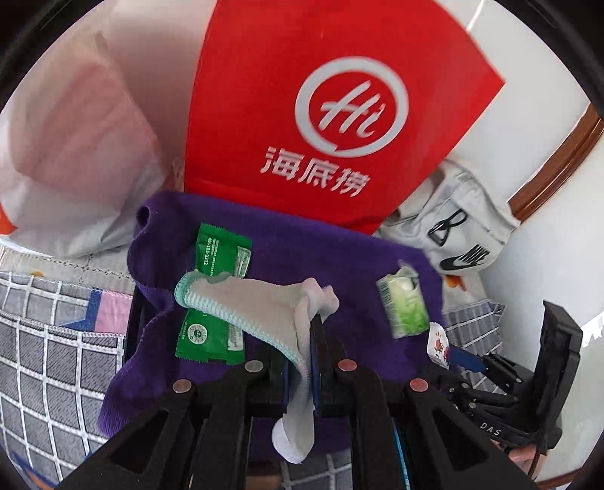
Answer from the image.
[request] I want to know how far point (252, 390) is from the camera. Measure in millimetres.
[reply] about 71 mm
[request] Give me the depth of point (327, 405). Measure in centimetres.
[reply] about 6.4 cm
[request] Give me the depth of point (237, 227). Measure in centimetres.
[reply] about 21.6 cm
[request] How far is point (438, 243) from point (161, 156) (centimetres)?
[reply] about 34.7 cm
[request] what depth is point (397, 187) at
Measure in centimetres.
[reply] about 20.7 cm
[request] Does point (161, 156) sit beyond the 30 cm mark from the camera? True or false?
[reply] false
